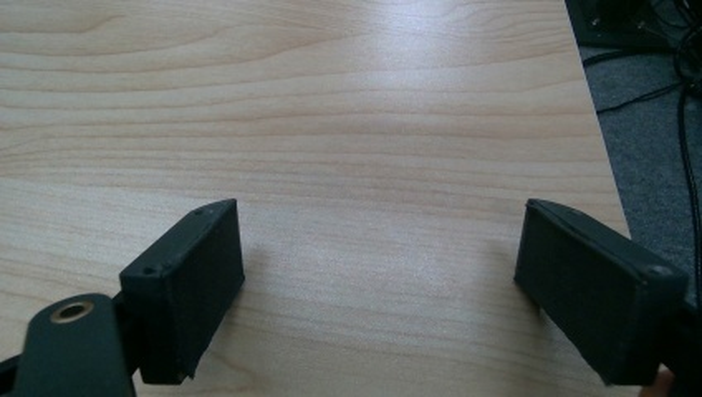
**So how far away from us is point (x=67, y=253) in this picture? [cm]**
10.6 cm

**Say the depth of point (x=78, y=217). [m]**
0.112 m

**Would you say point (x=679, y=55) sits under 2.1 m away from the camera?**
yes

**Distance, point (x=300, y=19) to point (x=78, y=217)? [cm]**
11.5 cm

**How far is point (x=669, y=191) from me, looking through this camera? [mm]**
917 mm

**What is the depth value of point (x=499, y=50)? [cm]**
14.8 cm

